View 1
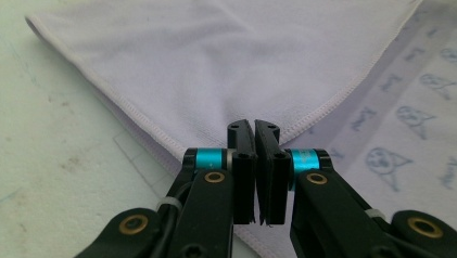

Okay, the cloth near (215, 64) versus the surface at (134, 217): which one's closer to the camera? surface at (134, 217)
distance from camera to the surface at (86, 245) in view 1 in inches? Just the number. 4.9
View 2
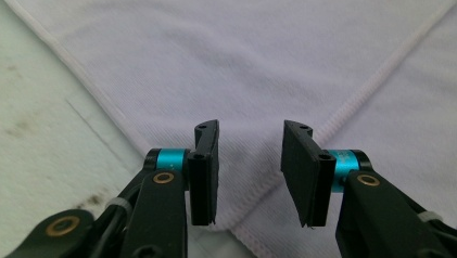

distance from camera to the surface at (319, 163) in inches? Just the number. 2.7
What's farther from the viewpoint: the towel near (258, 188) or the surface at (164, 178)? towel near (258, 188)
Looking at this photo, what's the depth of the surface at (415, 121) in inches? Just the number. 5.3
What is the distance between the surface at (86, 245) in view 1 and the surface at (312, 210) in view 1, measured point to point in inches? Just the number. 4.8
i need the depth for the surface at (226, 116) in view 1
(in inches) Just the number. 6.7
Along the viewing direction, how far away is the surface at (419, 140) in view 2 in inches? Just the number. 5.0
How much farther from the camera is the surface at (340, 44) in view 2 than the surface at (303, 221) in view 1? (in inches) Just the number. 3.8
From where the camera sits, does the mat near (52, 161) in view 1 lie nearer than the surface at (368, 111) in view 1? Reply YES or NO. YES
